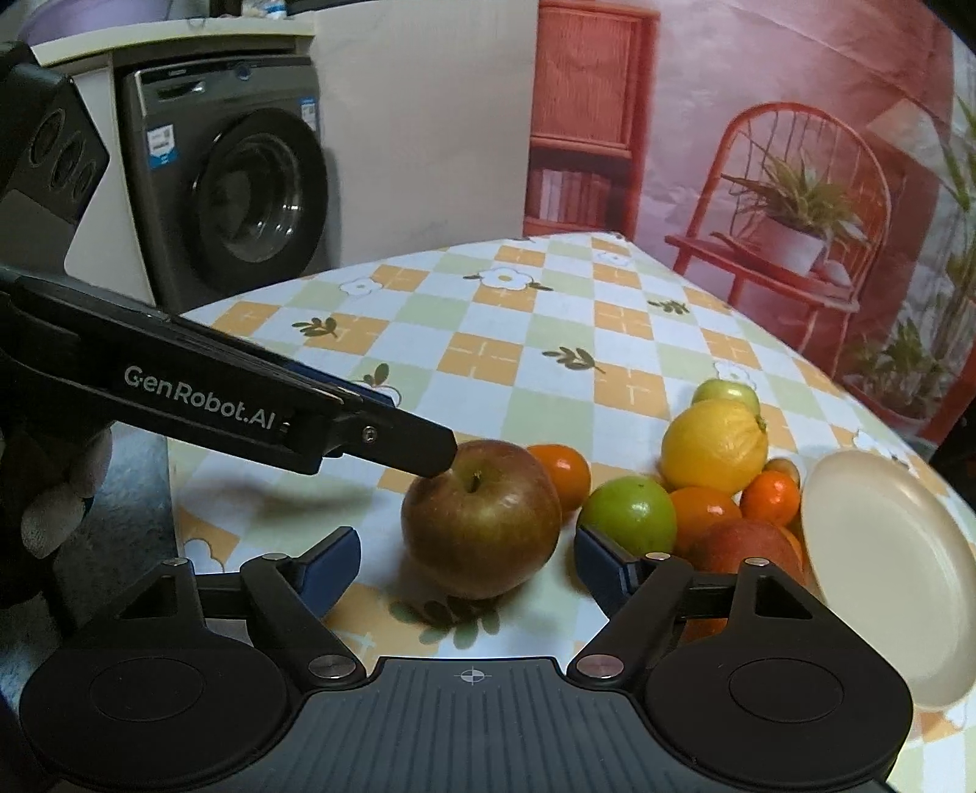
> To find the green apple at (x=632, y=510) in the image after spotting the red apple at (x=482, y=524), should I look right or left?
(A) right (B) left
A
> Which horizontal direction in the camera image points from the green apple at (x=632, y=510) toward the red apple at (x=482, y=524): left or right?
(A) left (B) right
A
